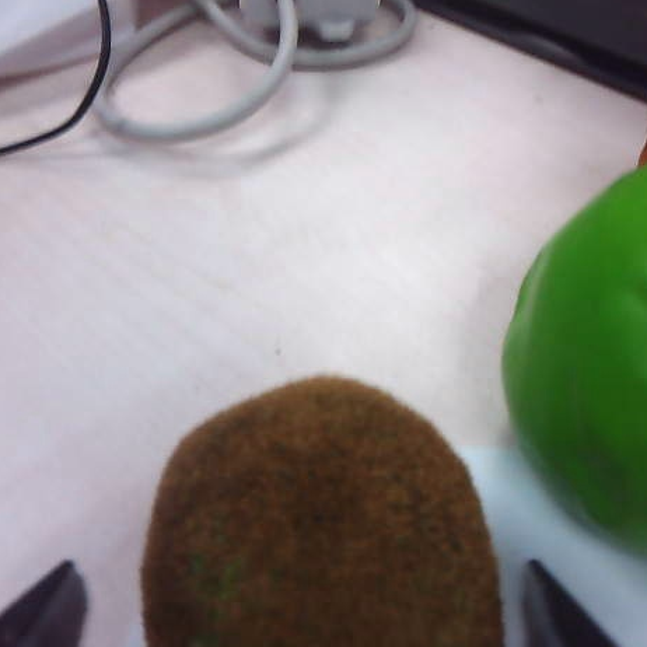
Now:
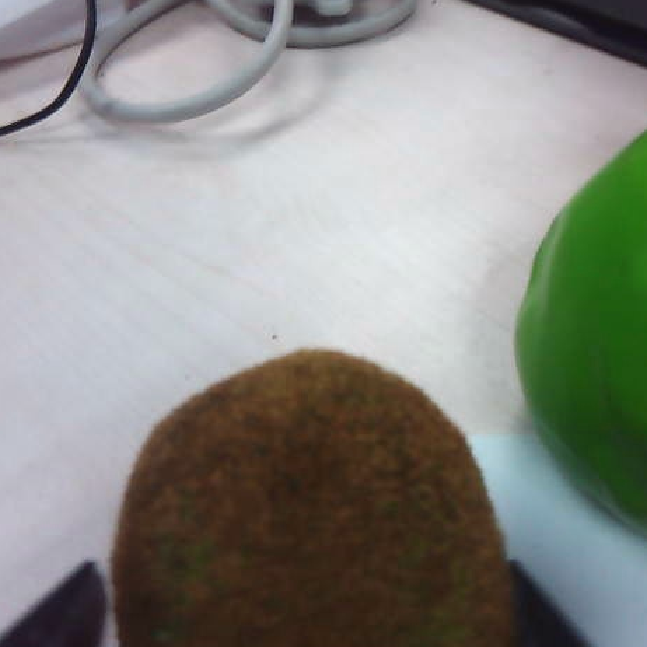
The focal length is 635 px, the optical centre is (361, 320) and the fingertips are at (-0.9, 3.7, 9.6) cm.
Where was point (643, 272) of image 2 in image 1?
[614, 307]
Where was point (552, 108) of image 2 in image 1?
[542, 136]
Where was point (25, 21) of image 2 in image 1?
[39, 38]
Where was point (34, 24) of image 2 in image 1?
[47, 41]
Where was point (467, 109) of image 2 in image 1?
[462, 135]
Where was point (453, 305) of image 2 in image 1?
[445, 326]
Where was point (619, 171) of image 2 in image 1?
[595, 216]
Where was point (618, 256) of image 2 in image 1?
[592, 292]
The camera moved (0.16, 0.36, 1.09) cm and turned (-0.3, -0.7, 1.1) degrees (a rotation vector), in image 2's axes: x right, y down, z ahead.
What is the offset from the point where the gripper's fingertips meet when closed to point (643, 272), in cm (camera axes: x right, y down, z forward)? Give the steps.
Match in image 1: (614, 307)
Lens distortion: small
Without the rotation = (614, 307) rotated by (0.3, 0.7, -1.1) degrees = (623, 299)
Shift in y = 299 − 272 = 27 px
Pixels from centre = 299 − 320 = -21 px
Depth = (focal length × move down − pixels from centre × move ahead) / shift = (635 × 0.36 − (-21) × 1.09) / 27 = (228.6 − (-22.89)) / 27 = 251.49 / 27 = 9.3 cm
Right of the camera = (x − centre x) × depth / focal length = (643 − 361) × 9.3 / 635 = 4.1 cm
Down from the camera = (y − centre y) × depth / focal length = (272 − 320) × 9.3 / 635 = -0.7 cm
From the fingertips = (right, down, depth) − fingertips = (4.1, -0.7, 9.3) − (-0.9, 3.7, 9.6) = (5.0, -4.4, -0.3) cm
Between the fingers? no
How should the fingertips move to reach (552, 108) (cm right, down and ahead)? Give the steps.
Match in image 1: (542, 136)
Lens distortion: small
Without the rotation = (542, 136) rotated by (0.3, 0.7, -1.1) degrees = (547, 128)
Shift in y = 128 − 108 = 20 px
Pixels from centre = 128 − 320 = -192 px
Depth = (focal length × move down − pixels from centre × move ahead) / shift = (635 × 0.36 − (-192) × 1.09) / 20 = (228.6 − (-209.28)) / 20 = 437.88 / 20 = 21.9 cm
Right of the camera = (x − centre x) × depth / focal length = (552 − 361) × 21.9 / 635 = 6.6 cm
Down from the camera = (y − centre y) × depth / focal length = (108 − 320) × 21.9 / 635 = -7.3 cm
From the fingertips = (right, down, depth) − fingertips = (6.6, -7.3, 21.9) − (-0.9, 3.7, 9.6) = (7.5, -11.0, 12.3) cm
Between the fingers? no
